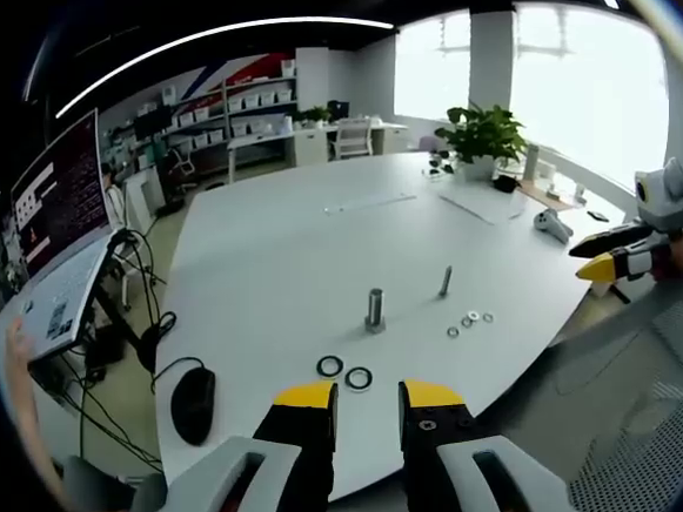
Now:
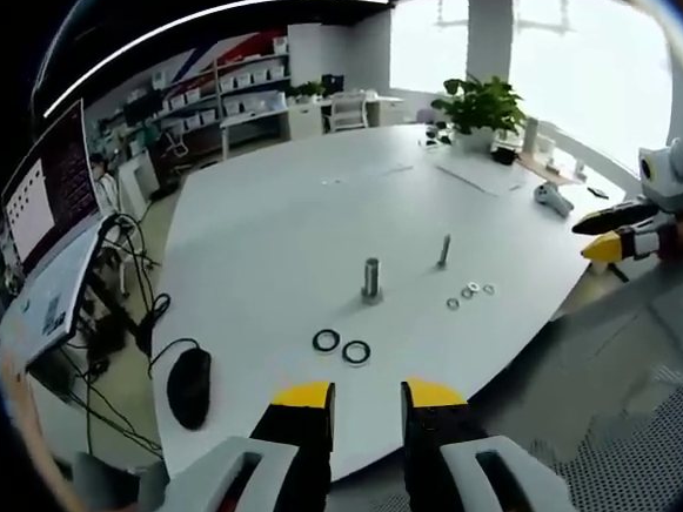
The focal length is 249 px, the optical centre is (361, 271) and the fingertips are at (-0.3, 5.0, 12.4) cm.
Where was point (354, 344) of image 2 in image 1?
[357, 370]
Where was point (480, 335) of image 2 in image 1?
[479, 362]
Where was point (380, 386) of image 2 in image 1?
[381, 411]
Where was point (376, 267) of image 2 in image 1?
[380, 297]
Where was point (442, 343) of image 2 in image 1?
[442, 370]
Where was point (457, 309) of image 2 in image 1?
[457, 337]
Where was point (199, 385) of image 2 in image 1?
[203, 403]
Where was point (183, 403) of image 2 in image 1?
[186, 418]
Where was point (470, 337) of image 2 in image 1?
[470, 364]
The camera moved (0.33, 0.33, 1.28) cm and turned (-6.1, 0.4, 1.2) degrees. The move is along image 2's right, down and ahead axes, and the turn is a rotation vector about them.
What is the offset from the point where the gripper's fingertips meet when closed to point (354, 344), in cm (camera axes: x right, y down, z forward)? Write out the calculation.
Match in image 1: (357, 370)
Lens distortion: small
Corrected for the turn = (357, 370) rotated by (6.1, -0.4, -1.2) degrees = (357, 341)
Shift in x = 357 - 354 = 3 px, too small to triangulate
Depth by eye ≈ 31.0 cm
Right of the camera ≈ -0.9 cm
Down from the camera ≈ 9.4 cm
Offset = (right, down, depth) - fingertips = (-0.9, 9.4, 31.0) - (-0.3, 5.0, 12.4) = (-0.6, 4.4, 18.6) cm
Between the fingers? no
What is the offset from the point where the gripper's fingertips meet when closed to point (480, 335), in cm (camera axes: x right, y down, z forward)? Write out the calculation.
Match in image 1: (479, 362)
Lens distortion: too large to triangulate
Depth by eye ≈ 30.8 cm
Right of the camera ≈ 16.3 cm
Down from the camera ≈ 8.8 cm
Offset = (right, down, depth) - fingertips = (16.3, 8.8, 30.8) - (-0.3, 5.0, 12.4) = (16.6, 3.8, 18.4) cm
Between the fingers? no
